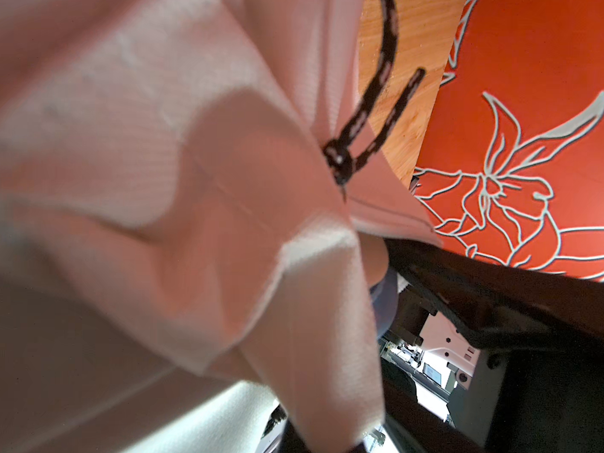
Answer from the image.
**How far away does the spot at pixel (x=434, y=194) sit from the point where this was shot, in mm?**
670 millimetres

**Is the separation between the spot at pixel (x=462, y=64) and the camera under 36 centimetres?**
No

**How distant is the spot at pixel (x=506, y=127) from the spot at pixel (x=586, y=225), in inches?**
9.0 inches

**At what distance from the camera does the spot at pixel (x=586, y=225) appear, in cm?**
50.7 centimetres

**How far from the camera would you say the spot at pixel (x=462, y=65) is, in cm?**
51.9 centimetres

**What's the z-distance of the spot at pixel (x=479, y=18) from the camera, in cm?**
47.2 centimetres

